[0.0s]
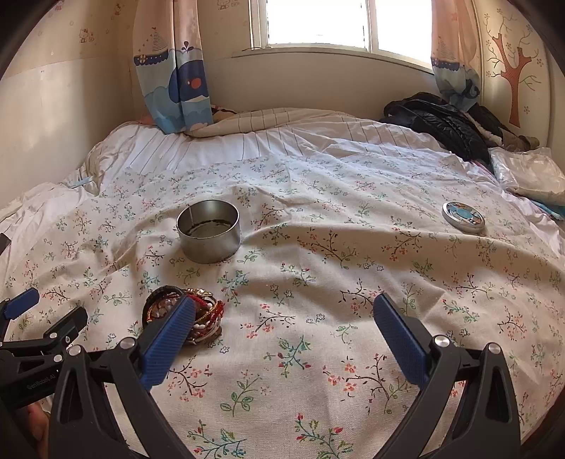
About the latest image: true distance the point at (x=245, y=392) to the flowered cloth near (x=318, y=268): 17 cm
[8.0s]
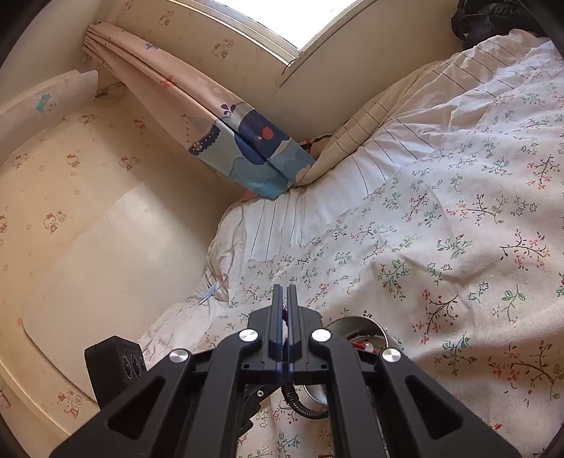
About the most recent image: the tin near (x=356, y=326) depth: 22 cm
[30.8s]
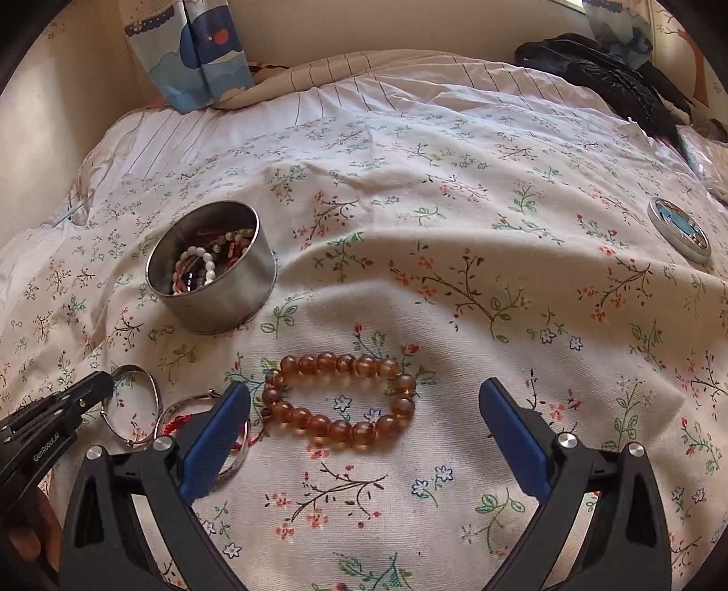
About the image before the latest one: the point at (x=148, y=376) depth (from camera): 5 cm
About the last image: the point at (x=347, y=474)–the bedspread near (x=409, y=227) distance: 14 cm
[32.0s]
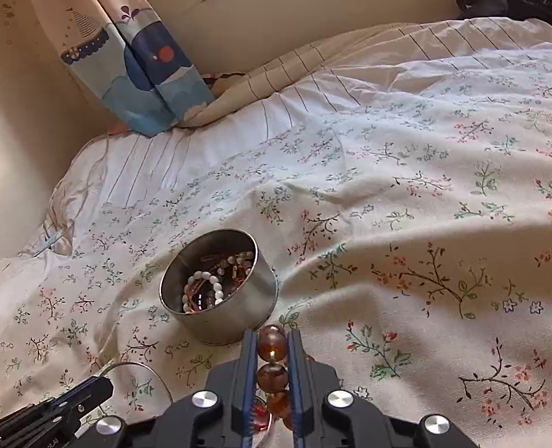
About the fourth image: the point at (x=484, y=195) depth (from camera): 21 cm
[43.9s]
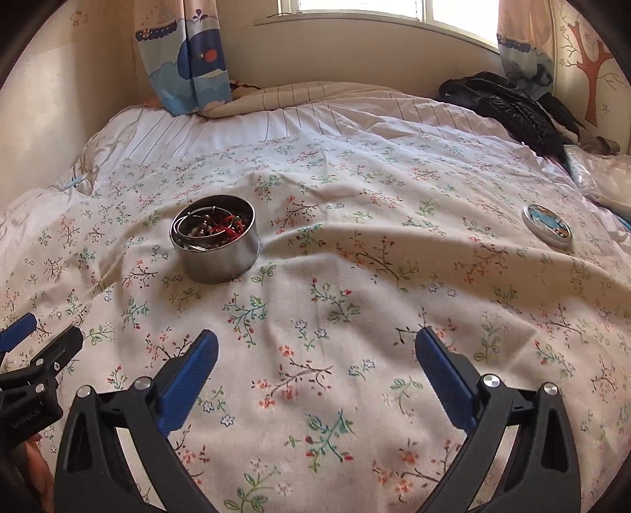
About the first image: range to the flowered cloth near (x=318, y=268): 27 cm
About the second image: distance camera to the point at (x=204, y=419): 4 cm
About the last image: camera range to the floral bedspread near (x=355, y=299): 20 cm
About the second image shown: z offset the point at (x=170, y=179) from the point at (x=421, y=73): 60 cm
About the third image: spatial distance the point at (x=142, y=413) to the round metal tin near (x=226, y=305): 10 cm
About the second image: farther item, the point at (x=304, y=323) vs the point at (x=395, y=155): the point at (x=395, y=155)
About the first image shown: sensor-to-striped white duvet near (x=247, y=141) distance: 75 cm
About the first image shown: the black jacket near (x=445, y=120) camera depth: 64 cm
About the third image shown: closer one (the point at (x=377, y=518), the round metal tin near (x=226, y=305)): the point at (x=377, y=518)
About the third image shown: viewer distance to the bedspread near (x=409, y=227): 17 cm
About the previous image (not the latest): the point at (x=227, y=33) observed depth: 94 cm
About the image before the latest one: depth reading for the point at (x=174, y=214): 50 cm
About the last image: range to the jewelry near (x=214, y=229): 25 cm
